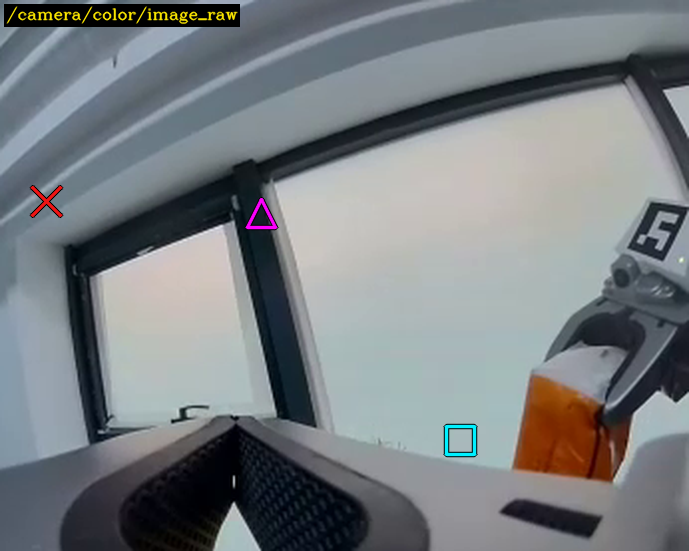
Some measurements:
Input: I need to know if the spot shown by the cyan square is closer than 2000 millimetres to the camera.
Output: yes
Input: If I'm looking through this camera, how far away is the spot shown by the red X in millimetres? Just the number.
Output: 721
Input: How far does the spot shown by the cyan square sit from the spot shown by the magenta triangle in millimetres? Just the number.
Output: 968
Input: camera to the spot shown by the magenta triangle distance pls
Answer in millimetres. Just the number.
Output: 932
